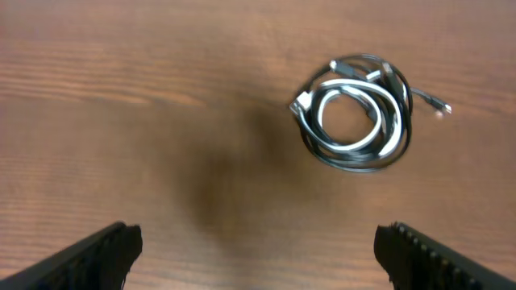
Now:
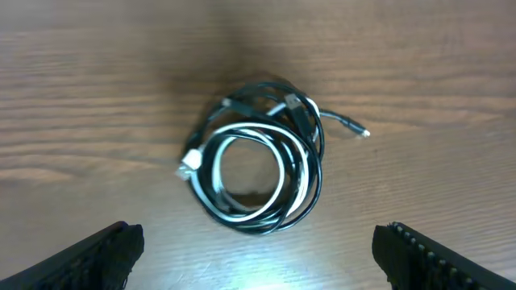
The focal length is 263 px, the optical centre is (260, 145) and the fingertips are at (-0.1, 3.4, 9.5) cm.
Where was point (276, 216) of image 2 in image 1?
[370, 152]
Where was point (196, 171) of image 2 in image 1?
[303, 112]
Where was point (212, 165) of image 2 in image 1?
[318, 110]
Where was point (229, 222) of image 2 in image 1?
[329, 150]
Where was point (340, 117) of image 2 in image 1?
[423, 93]
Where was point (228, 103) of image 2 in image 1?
[335, 63]
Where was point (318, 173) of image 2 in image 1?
[408, 127]
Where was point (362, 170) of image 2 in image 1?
[444, 140]
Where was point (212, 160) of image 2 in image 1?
[318, 106]
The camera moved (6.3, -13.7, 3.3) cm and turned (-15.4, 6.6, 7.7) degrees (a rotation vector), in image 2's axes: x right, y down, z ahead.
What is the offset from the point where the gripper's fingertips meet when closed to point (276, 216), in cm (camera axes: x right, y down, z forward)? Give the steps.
Match in image 1: (370, 152)
Lens distortion: small
Corrected for the turn = (370, 152) rotated by (15.4, -6.6, -7.7) degrees = (334, 68)
Shift in y = 68 - 216 = -148 px
Pixels from centre = 68 - 145 = -77 px
Depth = (focal length * move down - pixels from centre * move ahead) / shift = (263 * (-13.7) - (-77) * 3.3) / (-148) = (-3603.1 - (-254.1)) / (-148) = -3349 / (-148) = 22.6 cm
Right of the camera = (x - centre x) * depth / focal length = (276 - 260) * 22.6 / 263 = 1.4 cm
Down from the camera = (y - centre y) * depth / focal length = (216 - 145) * 22.6 / 263 = 6.1 cm
From the fingertips = (right, down, depth) - fingertips = (1.4, 6.1, 22.6) - (-0.1, 3.4, 9.5) = (1.5, 2.7, 13.1) cm
Between the fingers? no
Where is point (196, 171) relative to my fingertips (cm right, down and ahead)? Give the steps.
Match in image 1: (303, 112)
Lens distortion: small
Corrected for the turn = (303, 112) rotated by (15.4, -6.6, -7.7) degrees = (264, 33)
Shift in y = 33 - 171 = -138 px
Pixels from centre = 33 - 145 = -112 px
Depth = (focal length * move down - pixels from centre * move ahead) / shift = (263 * (-13.7) - (-112) * 3.3) / (-138) = (-3603.1 - (-369.6)) / (-138) = -3233.5 / (-138) = 23.4 cm
Right of the camera = (x - centre x) * depth / focal length = (196 - 260) * 23.4 / 263 = -5.7 cm
Down from the camera = (y - centre y) * depth / focal length = (171 - 145) * 23.4 / 263 = 2.3 cm
From the fingertips = (right, down, depth) - fingertips = (-5.7, 2.3, 23.4) - (-0.1, 3.4, 9.5) = (-5.6, -1.1, 13.9) cm
Between the fingers? no
